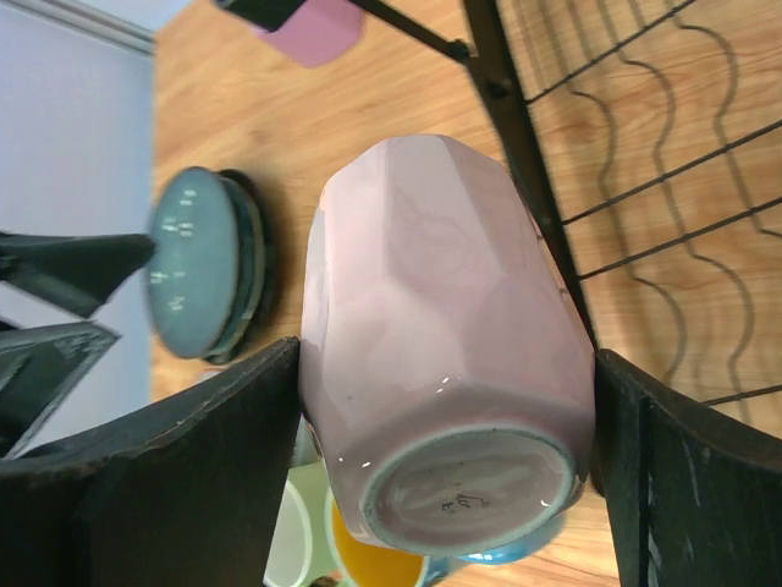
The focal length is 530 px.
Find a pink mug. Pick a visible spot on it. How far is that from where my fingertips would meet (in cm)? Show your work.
Where the fingertips would meet: pixel (446, 354), depth ≈ 14.9 cm
Pink mug: pixel (449, 400), depth ≈ 9.9 cm
Ahead = object depth - fingertip depth = 9.9 - 14.9 = -5.0 cm
Right of the fingertips ≈ 0.2 cm
Down from the fingertips ≈ 0.3 cm
Distance = sqrt(ahead^2 + right^2 + down^2) = sqrt((-5.0)^2 + 0.2^2 + 0.3^2) = 5.0 cm
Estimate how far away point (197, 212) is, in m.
0.598
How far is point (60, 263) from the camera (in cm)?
31.0
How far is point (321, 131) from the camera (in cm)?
53.4
